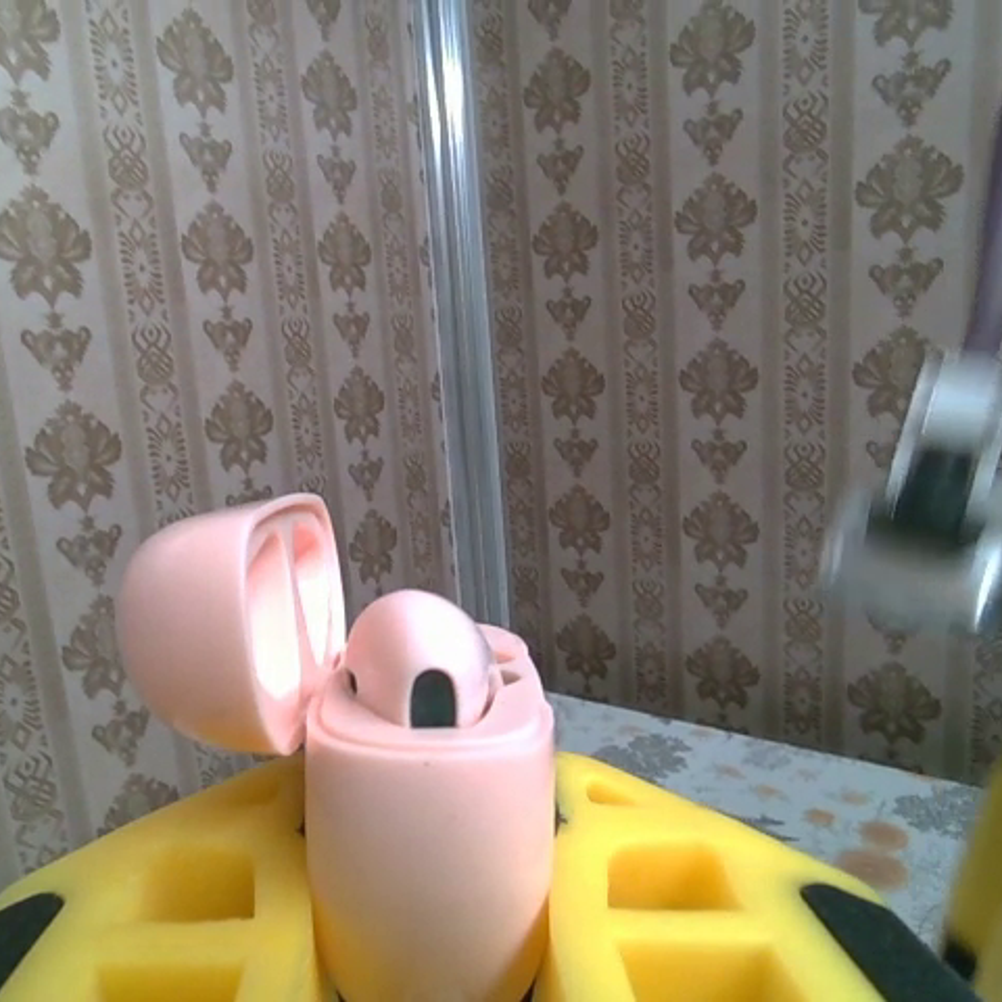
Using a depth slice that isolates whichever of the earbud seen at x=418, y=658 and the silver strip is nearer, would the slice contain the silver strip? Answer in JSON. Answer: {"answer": "no"}
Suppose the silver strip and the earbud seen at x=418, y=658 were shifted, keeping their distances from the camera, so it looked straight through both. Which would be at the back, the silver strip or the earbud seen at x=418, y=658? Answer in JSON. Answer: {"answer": "the silver strip"}
